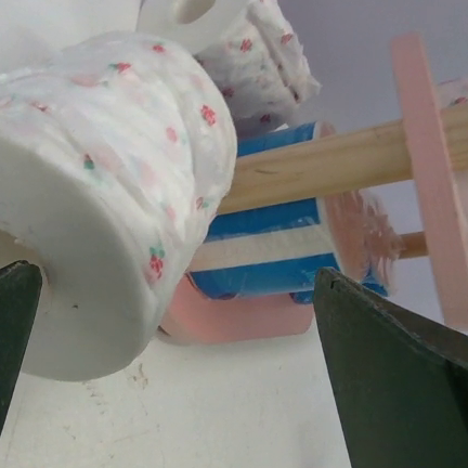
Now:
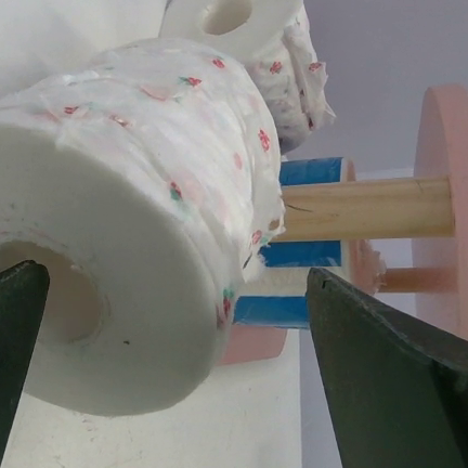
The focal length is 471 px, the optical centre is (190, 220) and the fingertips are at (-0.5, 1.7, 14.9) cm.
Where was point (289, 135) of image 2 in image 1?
[275, 111]
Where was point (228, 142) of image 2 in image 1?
[160, 118]
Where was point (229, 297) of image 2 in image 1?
[159, 255]
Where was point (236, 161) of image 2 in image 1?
[169, 135]
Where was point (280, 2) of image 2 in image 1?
out of view
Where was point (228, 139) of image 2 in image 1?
[160, 115]
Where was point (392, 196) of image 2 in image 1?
[351, 147]
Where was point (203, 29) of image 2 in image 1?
[174, 20]
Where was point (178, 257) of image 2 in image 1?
[95, 220]
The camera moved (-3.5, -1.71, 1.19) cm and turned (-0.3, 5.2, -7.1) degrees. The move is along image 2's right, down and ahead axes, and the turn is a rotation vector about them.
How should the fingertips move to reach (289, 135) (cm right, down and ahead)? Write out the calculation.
Match in image 1: (275, 111)
Lens distortion: small
With the camera's turn undone = (275, 111) rotated by (0.3, -5.2, 7.1) degrees = (244, 118)
Parallax in x = 244 − 289 = -45 px
Pixels from centre = 244 − 190 = 54 px
Depth = (focal length × move right − pixels from centre × move ahead) ÷ parallax = (471 × (-3.5) − 54 × 1.19) ÷ (-45) = (-1648.5 − 64.26) ÷ (-45) = -1712.76 ÷ (-45) = 38.1 cm
Right of the camera = (x − centre x) × depth ÷ focal length = (289 − 190) × 38.1 ÷ 471 = 8.0 cm
Down from the camera = (y − centre y) × depth ÷ focal length = (135 − 220) × 38.1 ÷ 471 = -6.9 cm
Offset = (right, down, depth) − fingertips = (8.0, -6.9, 38.1) − (-0.5, 1.7, 14.9) = (8.5, -8.6, 23.2) cm
Between the fingers? no
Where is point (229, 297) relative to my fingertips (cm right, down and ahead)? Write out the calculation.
Match in image 1: (159, 255)
Lens distortion: small
With the camera's turn undone = (159, 255) rotated by (0.3, -5.2, 7.1) degrees = (112, 246)
Parallax in x = 112 − 229 = -117 px
Pixels from centre = 112 − 190 = -78 px
Depth = (focal length × move right − pixels from centre × move ahead) ÷ parallax = (471 × (-3.5) − (-78) × 1.19) ÷ (-117) = (-1648.5 − (-92.82)) ÷ (-117) = -1555.68 ÷ (-117) = 13.3 cm
Right of the camera = (x − centre x) × depth ÷ focal length = (229 − 190) × 13.3 ÷ 471 = 1.1 cm
Down from the camera = (y − centre y) × depth ÷ focal length = (297 − 220) × 13.3 ÷ 471 = 2.2 cm
Offset = (right, down, depth) − fingertips = (1.1, 2.2, 13.3) − (-0.5, 1.7, 14.9) = (1.6, 0.5, -1.6) cm
Between the fingers? yes
